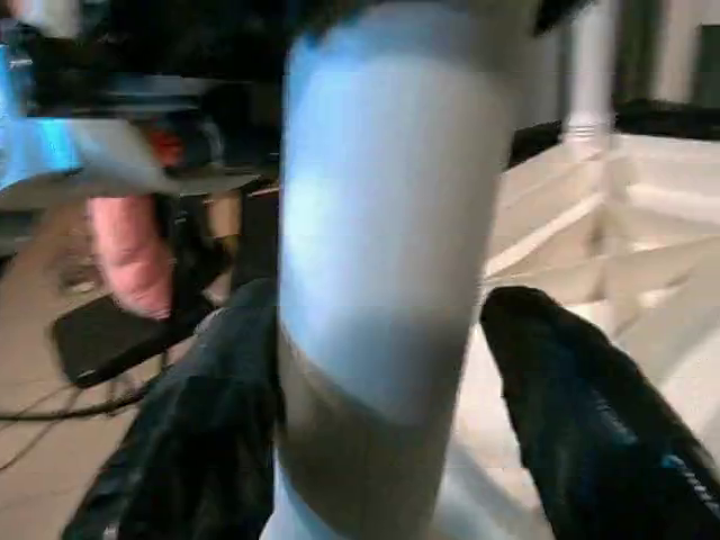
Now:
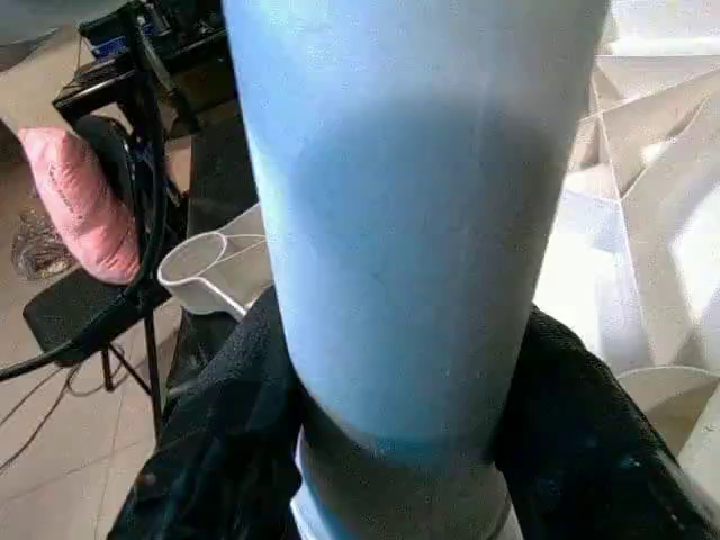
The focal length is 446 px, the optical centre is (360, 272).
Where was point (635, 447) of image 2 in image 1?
on the gripper
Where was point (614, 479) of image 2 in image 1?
on the gripper
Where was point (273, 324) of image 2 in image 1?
on the gripper
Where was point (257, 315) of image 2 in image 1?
on the gripper
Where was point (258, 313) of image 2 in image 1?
on the gripper
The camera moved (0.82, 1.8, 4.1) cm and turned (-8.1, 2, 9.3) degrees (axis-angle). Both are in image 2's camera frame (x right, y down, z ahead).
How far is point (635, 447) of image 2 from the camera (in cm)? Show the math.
In image 1: it moves with the camera, so can't triangulate
Depth ~ 6.1 cm
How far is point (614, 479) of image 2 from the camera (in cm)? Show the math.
In image 1: it moves with the camera, so can't triangulate
Depth ~ 6.0 cm
